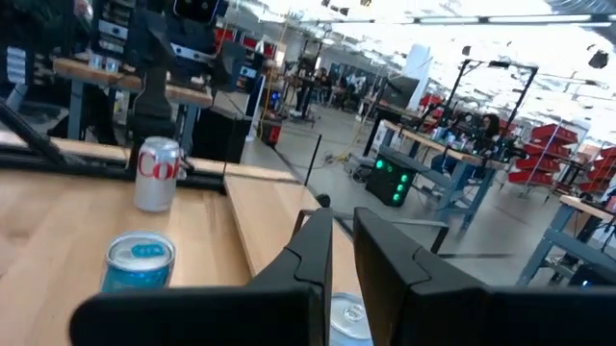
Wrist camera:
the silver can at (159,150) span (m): 0.132
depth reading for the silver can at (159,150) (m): 0.517
